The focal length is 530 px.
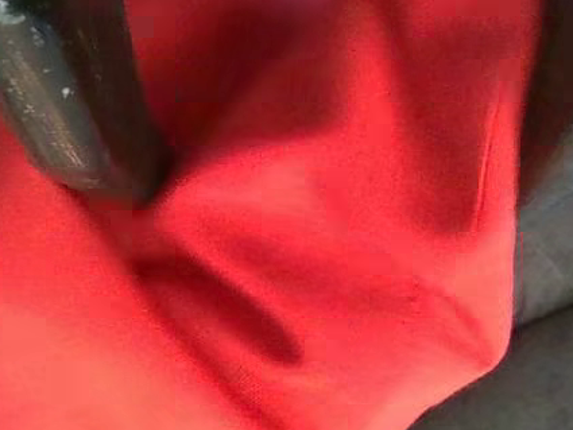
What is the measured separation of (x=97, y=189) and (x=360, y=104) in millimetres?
40

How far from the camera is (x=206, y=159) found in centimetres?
8.1

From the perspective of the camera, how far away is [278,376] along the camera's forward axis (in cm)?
9.1

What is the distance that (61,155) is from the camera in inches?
2.62

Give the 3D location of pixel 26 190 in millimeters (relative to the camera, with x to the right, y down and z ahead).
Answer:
(-40, -4, 80)

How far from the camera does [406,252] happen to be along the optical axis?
85 mm

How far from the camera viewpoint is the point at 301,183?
0.081 metres

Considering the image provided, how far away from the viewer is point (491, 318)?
90 mm

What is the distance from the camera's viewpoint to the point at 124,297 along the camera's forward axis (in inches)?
3.38

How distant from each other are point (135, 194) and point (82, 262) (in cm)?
1.4

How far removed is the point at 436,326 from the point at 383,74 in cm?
4.2

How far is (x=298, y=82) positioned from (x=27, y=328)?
0.058m

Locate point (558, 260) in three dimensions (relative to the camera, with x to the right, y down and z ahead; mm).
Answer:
(290, 49, 577)

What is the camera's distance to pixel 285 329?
91 mm

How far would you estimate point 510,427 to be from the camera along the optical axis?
1.676ft

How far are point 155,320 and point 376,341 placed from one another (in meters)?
0.038

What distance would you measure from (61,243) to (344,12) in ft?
0.184

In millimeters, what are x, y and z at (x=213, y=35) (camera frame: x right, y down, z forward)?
(-14, -33, 98)
